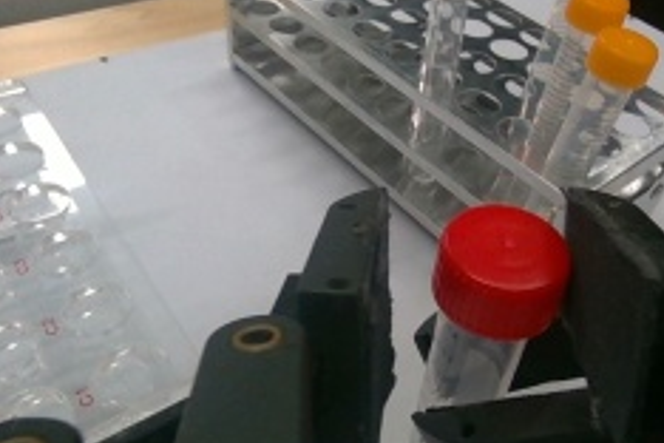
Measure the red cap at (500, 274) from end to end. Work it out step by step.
Physical size ≈ 2.1 cm
Endpoints: (488, 335), (514, 207)
Size in the image = sqrt((514 - 488)^2 + (335 - 207)^2) = 131 px
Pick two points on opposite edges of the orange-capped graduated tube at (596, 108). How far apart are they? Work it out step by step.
Physical size ≈ 6.0 cm
Endpoints: (558, 186), (636, 31)
Size in the image = sqrt((636 - 558)^2 + (186 - 31)^2) = 174 px
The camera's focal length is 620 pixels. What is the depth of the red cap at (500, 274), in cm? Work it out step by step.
Depth = focal length * physical size / size in the image = 620 * 2.1 / 131 = 9.9 cm
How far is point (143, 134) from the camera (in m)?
0.325
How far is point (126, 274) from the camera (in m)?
0.176
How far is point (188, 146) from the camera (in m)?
0.323
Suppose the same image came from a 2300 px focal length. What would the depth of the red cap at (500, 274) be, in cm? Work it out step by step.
Depth = focal length * physical size / size in the image = 2300 * 2.1 / 131 = 36.9 cm
